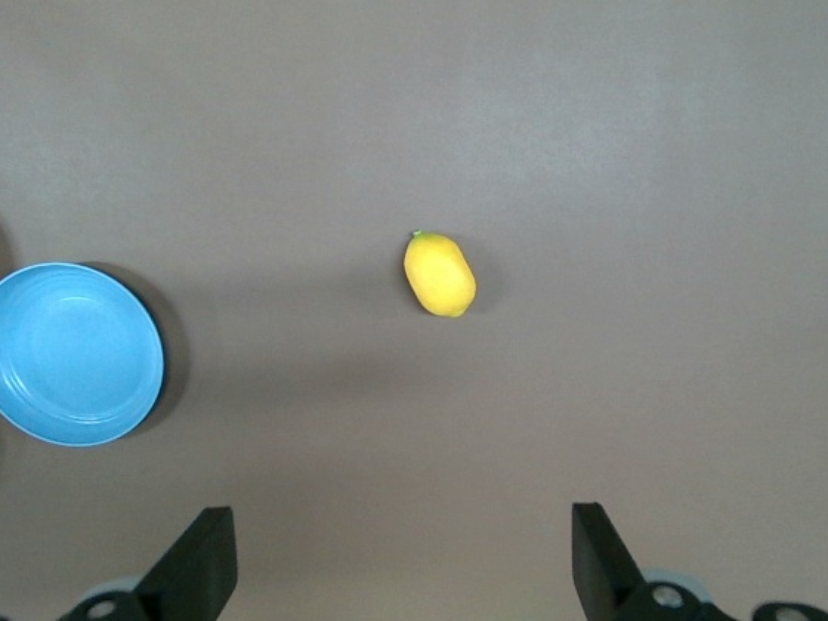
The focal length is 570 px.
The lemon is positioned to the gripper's right.
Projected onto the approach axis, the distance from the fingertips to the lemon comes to 391mm.
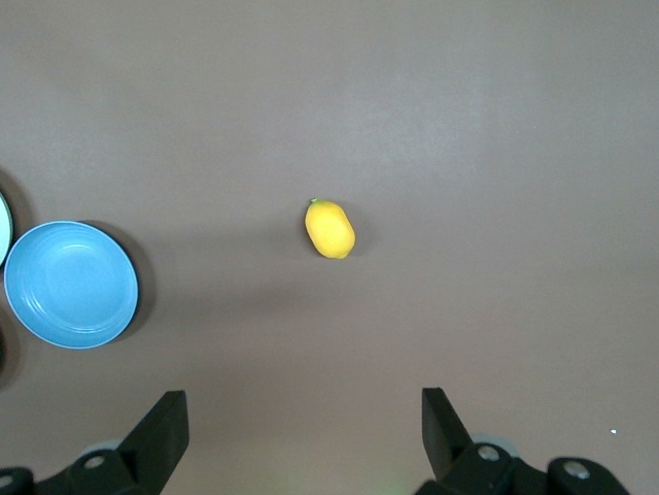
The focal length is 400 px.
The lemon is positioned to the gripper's right.
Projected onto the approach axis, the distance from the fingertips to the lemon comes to 392mm.
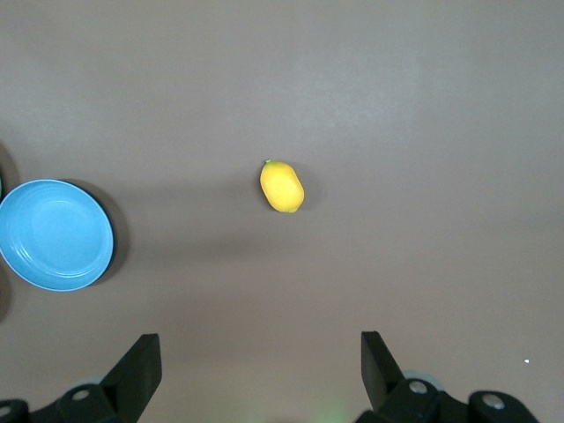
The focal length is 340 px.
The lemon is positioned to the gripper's right.
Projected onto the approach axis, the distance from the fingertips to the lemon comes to 375mm.
